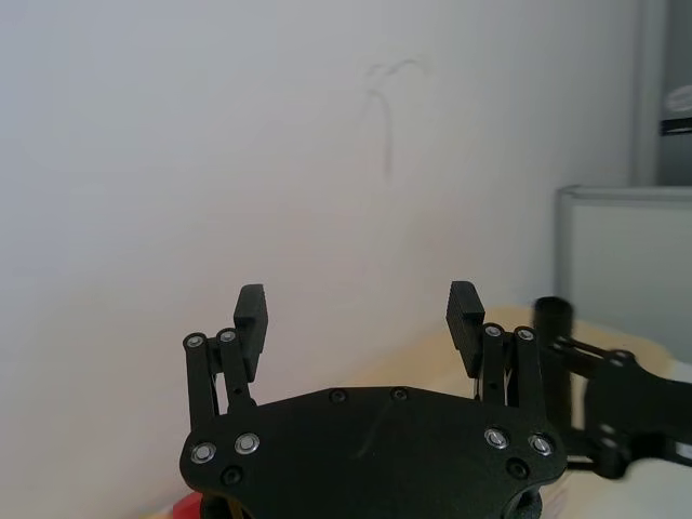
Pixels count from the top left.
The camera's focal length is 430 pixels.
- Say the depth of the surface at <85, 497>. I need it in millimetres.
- I'd estimate 404 millimetres.
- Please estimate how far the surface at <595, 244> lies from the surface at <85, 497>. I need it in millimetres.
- Roughly 827 millimetres in a straight line.
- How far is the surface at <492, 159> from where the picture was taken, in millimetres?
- It's about 670 millimetres away.
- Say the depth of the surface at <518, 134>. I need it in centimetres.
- Somewhere near 69.7 centimetres.
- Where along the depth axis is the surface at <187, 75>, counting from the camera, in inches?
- Somewhere near 15.0 inches.
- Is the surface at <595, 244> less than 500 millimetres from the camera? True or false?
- false
